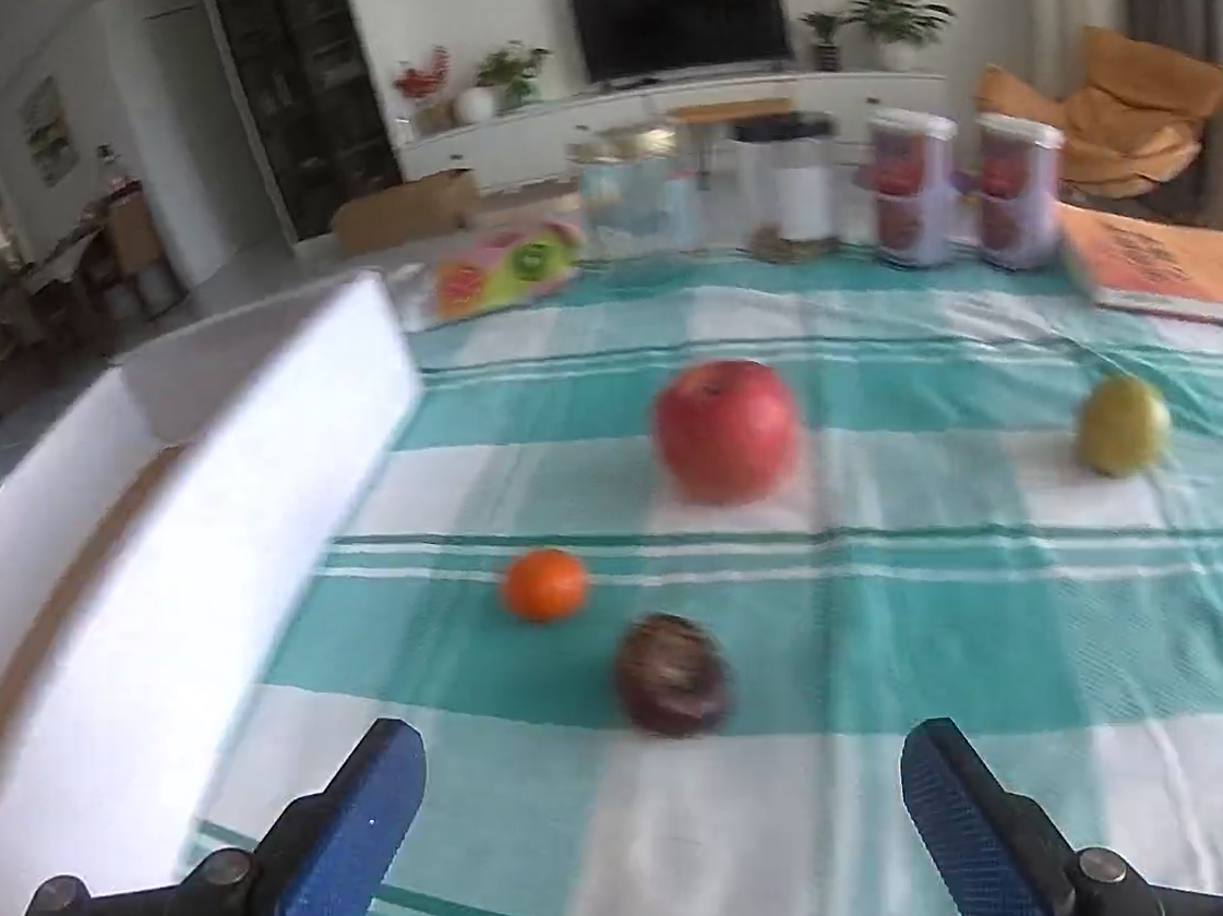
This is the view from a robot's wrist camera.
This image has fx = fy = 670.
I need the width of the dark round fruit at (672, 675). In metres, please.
About 0.038 m

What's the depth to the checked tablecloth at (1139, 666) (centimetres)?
About 20.6 cm

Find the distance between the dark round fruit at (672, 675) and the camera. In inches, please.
About 8.7 in

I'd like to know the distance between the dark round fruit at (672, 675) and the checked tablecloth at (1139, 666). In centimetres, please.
About 18.0 cm

